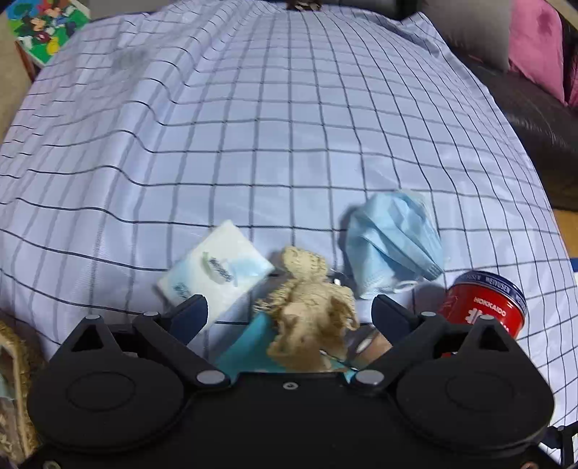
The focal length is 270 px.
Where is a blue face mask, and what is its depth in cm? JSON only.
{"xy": [394, 242], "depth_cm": 19.6}
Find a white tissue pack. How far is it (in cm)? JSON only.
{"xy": [217, 267], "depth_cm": 18.3}
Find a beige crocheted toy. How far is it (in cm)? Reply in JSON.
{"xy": [311, 307], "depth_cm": 15.2}
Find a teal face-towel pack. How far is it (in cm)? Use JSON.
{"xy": [249, 350], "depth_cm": 14.9}
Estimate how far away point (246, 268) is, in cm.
18.6
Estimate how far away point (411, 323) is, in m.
0.093
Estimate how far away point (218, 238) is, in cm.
18.9
